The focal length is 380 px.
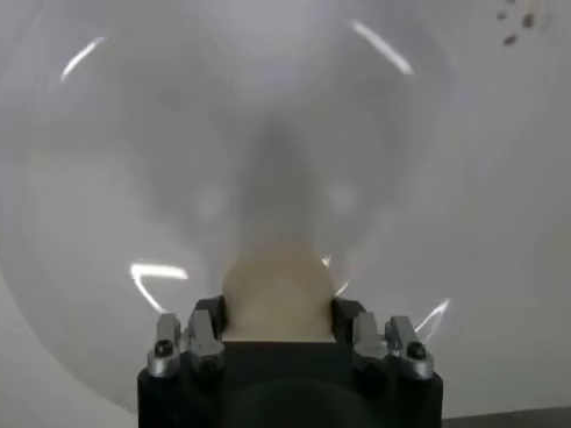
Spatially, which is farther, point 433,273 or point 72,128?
point 433,273

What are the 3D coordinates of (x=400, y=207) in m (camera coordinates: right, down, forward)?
(0.082, -0.005, 0.281)

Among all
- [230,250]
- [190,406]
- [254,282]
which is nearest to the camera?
[190,406]

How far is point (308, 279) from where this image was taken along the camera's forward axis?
232mm

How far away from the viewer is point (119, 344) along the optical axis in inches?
10.25

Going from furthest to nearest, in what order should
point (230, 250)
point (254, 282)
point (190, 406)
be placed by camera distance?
point (230, 250), point (254, 282), point (190, 406)

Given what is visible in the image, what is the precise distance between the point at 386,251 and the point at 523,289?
0.365ft

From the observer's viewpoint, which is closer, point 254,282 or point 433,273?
point 254,282

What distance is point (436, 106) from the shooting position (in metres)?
0.274

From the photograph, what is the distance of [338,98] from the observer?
0.877ft

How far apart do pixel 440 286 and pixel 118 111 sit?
10.24 inches

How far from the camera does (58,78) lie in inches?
9.05

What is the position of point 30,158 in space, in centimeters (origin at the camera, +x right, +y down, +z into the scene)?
(-16.6, -3.6, 23.5)

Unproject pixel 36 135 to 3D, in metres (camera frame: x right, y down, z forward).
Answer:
(-0.160, -0.051, 0.233)

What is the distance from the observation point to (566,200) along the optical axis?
0.298 meters

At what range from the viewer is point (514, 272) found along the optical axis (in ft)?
0.972

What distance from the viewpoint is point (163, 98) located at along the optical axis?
251 millimetres

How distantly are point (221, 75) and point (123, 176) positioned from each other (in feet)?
0.314

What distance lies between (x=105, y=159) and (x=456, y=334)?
28.3 centimetres

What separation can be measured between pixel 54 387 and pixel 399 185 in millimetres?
286

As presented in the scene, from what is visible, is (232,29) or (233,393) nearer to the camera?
(233,393)

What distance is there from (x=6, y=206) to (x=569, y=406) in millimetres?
432

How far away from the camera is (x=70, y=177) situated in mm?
246
